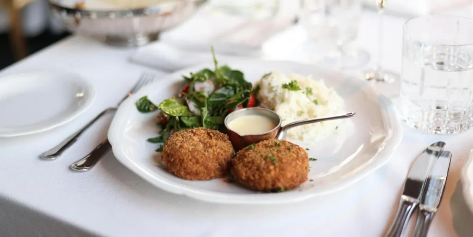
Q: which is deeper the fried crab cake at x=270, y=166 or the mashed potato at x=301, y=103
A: The mashed potato.
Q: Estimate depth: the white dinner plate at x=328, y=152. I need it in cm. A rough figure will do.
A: Approximately 65 cm.
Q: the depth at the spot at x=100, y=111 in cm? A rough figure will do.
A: Approximately 76 cm.
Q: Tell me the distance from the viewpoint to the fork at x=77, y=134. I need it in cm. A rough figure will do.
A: Approximately 69 cm.
